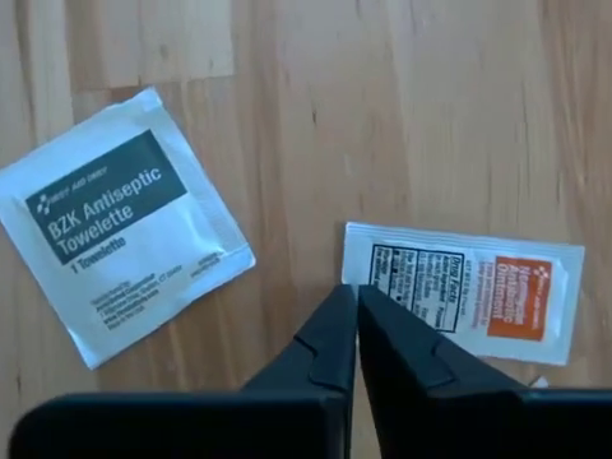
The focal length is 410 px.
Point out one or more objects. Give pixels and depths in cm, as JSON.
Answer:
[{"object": "orange-printed packet", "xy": [481, 292], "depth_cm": 11.3}]

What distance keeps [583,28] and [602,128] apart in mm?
29

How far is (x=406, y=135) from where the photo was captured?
11.2 cm

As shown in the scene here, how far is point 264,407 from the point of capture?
35 millimetres

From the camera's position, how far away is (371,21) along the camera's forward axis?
0.362 feet

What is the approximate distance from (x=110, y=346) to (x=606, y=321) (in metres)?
0.14

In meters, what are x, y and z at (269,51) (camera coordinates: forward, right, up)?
(0.109, -0.009, 0.047)

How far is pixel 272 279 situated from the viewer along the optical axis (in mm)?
110

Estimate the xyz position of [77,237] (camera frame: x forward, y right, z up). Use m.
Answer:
(0.107, -0.058, -0.002)

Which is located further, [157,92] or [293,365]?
[157,92]

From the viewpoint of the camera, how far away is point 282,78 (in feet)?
0.36

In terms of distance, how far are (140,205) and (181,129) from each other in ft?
0.07

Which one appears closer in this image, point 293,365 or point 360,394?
point 293,365

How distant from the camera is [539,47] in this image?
4.49 inches

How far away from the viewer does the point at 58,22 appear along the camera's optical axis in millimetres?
105

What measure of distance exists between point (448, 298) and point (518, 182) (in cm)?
3.8

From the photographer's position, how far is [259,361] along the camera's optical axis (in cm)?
11.1
